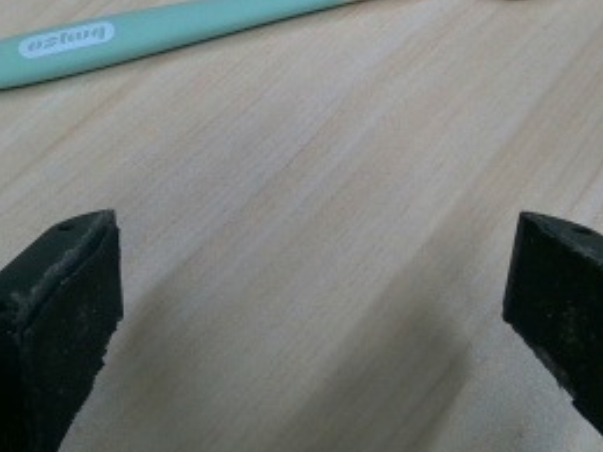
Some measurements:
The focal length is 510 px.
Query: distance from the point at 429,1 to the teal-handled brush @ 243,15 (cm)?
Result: 5.7 centimetres
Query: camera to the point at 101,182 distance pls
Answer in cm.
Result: 11.9 centimetres
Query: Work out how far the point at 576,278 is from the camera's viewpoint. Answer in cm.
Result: 8.0 centimetres
